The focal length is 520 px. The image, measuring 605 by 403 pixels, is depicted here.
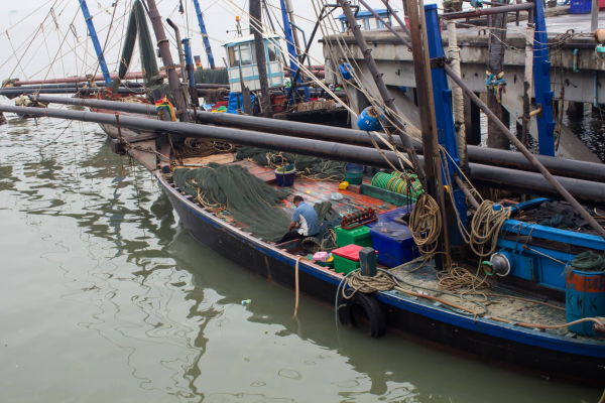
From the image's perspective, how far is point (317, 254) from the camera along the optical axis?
826 centimetres

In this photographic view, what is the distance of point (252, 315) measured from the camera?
853 cm

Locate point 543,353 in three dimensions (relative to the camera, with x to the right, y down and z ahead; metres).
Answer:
(2.65, 1.67, 5.71)

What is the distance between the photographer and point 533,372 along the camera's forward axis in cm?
594

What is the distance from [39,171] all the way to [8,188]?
212 cm

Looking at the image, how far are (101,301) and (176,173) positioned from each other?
3969 millimetres

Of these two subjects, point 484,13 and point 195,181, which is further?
point 195,181

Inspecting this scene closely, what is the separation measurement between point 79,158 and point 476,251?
59.2 ft

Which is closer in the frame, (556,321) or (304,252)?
(556,321)

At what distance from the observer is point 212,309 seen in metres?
8.83

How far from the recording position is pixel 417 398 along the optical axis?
20.9 ft

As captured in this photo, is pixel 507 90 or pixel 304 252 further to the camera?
pixel 507 90

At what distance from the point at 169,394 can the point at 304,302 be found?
8.76 feet

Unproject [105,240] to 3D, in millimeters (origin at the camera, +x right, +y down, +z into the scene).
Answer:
(-4602, 906, 12148)

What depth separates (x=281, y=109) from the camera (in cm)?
1834

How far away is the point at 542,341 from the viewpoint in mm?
5586

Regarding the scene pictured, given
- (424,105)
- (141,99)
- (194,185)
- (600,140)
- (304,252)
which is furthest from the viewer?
(141,99)

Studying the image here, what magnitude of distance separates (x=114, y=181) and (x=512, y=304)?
13989 mm

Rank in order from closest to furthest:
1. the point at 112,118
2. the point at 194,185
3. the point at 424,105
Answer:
the point at 424,105, the point at 194,185, the point at 112,118

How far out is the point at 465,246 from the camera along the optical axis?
7.12 m

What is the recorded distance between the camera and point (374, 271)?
280 inches

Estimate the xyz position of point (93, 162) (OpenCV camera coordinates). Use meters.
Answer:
(-8.05, -1.49, 20.03)

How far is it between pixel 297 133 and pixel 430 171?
384cm
